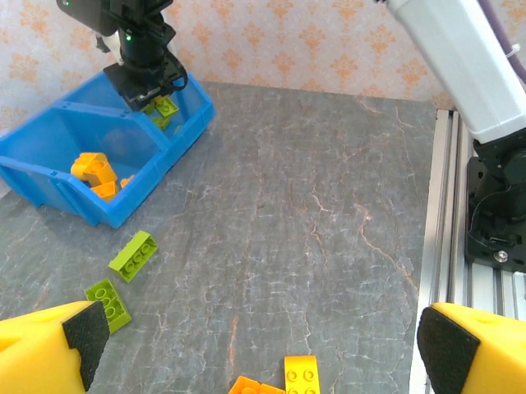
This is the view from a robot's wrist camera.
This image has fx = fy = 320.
**Distance from the jaw tips to the lime green brick located at (140, 249) along the approach axis, in centimeters? Leave out the unit.**
29

